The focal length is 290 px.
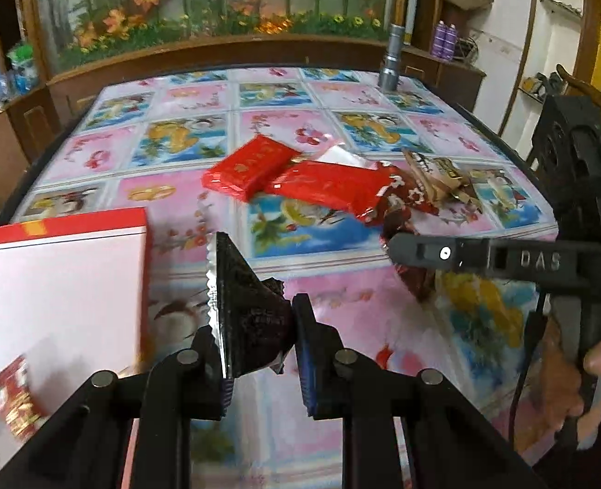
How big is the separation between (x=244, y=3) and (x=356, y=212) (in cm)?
129.4

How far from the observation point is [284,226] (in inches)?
9.70

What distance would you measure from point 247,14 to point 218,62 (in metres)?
0.282

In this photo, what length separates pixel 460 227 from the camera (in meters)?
0.267

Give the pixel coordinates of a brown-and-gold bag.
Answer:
(437, 177)

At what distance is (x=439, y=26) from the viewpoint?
104.8cm

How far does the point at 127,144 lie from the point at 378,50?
137.5 centimetres

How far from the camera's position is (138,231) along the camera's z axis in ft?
0.704

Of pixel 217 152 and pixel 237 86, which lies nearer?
pixel 217 152

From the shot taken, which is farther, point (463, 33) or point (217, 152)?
point (463, 33)

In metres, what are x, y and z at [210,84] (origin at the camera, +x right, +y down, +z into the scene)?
(-0.168, -0.311, 0.471)

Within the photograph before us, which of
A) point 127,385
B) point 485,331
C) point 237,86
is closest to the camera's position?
point 127,385

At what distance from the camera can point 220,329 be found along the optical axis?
0.076 metres

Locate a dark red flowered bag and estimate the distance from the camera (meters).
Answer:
(396, 198), 0.245 meters

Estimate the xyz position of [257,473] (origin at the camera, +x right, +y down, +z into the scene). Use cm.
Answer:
(-1.9, 12.8, 12.1)

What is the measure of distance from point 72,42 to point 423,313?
5.124 feet

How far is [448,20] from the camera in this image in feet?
3.511

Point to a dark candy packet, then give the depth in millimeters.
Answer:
(247, 309), 88 millimeters

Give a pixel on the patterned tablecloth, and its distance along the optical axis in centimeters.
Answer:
(187, 142), 32.8 centimeters

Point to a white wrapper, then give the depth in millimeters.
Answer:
(340, 154), 287 millimeters

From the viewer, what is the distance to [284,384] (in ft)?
0.524

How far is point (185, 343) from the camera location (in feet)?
0.552
